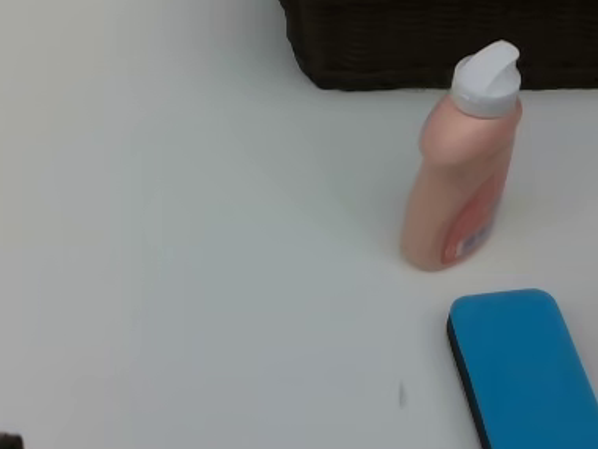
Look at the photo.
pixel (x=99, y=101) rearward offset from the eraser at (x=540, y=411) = 13 cm
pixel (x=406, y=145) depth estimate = 54 cm
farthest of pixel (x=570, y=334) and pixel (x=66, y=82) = Pixel (x=66, y=82)
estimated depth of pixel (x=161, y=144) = 52 cm
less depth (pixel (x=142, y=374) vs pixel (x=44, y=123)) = Pixel (x=142, y=374)
